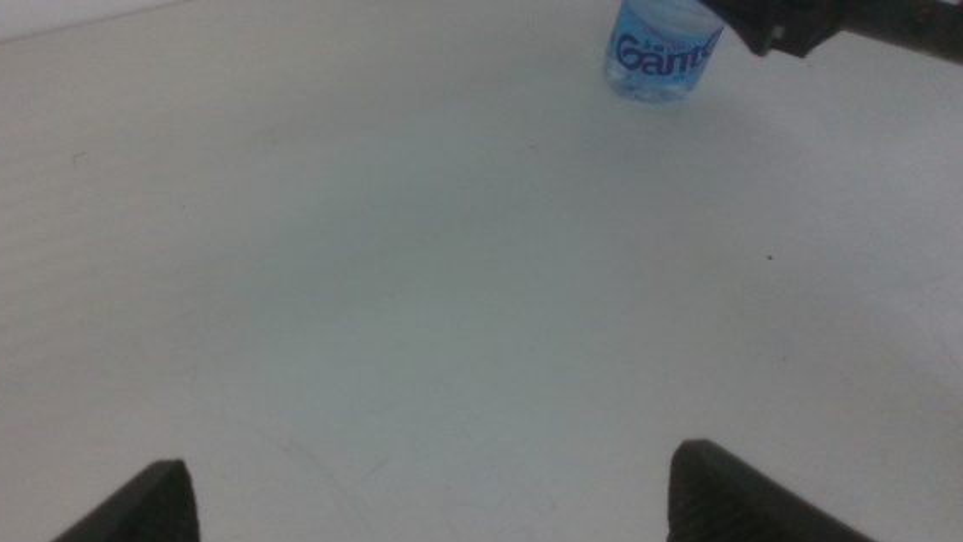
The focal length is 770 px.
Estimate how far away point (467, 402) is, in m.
0.407
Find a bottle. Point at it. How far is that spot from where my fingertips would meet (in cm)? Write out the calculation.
Where the fingertips would meet: pixel (442, 508), depth ≈ 11.9 cm
Bottle: pixel (664, 36), depth ≈ 47.0 cm
Forward = object depth - fingertip depth = 47.0 - 11.9 = 35.1 cm
Right of the fingertips ≈ 14.6 cm
Down from the fingertips ≈ -19.4 cm
Straight-line distance = sqrt(forward^2 + right^2 + down^2) = sqrt(35.1^2 + 14.6^2 + (-19.4)^2) = 42.7 cm
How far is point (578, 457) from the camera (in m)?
0.390
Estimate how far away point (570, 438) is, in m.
0.396
